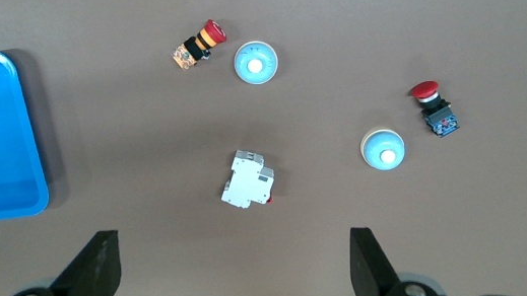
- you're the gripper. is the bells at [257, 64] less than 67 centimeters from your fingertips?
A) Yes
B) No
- A)
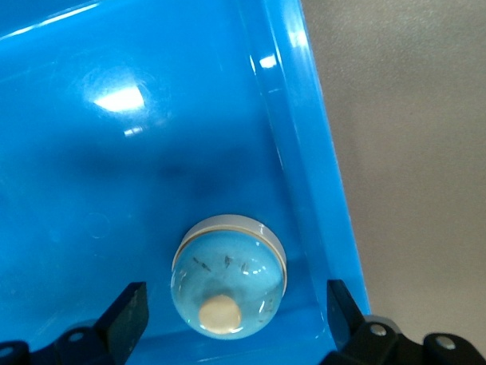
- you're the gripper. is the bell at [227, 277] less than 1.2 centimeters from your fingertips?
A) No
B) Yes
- A)
